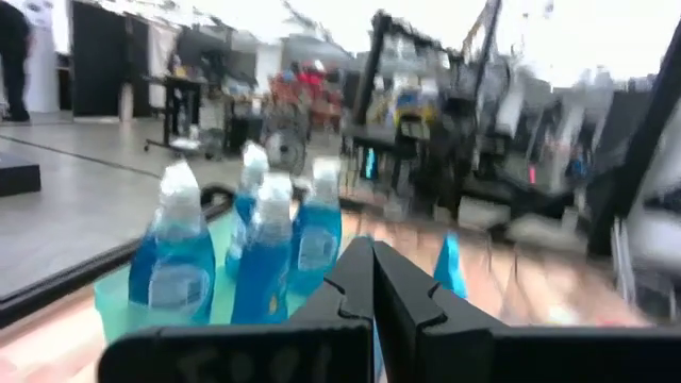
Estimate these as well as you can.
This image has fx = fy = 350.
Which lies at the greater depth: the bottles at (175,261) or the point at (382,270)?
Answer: the bottles at (175,261)
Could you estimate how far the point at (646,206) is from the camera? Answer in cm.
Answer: ~64.5 cm
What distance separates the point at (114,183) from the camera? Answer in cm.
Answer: ~242.3 cm
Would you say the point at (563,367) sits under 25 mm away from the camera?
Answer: no
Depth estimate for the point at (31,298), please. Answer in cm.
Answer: ~36.4 cm
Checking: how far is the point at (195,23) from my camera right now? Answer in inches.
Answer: ~139.1 in
